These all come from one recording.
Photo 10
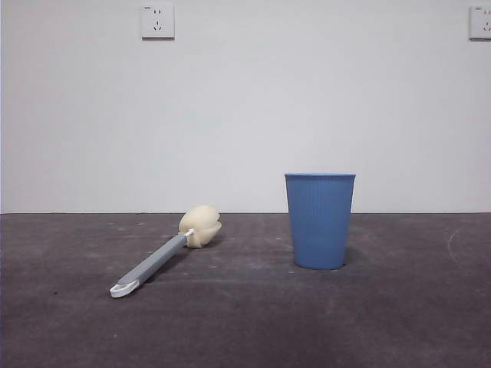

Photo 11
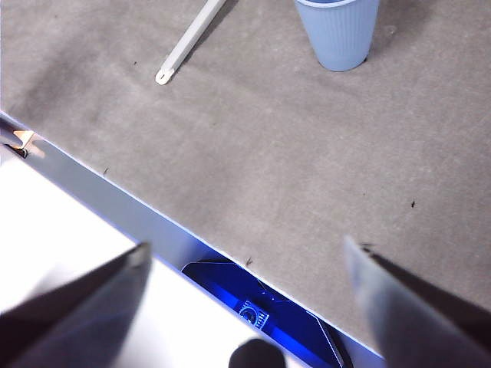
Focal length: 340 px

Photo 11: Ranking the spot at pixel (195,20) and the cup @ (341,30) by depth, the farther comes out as the spot at pixel (195,20).
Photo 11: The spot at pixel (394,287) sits 10 cm from the camera.
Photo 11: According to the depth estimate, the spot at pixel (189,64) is 45 cm from the camera.
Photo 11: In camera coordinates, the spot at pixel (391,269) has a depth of 11 cm.
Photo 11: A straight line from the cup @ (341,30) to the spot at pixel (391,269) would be 26 cm long.
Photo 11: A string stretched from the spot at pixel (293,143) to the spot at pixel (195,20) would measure 23 cm.
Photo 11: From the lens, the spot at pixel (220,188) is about 38 cm away.
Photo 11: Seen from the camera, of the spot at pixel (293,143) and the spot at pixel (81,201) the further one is the spot at pixel (81,201).
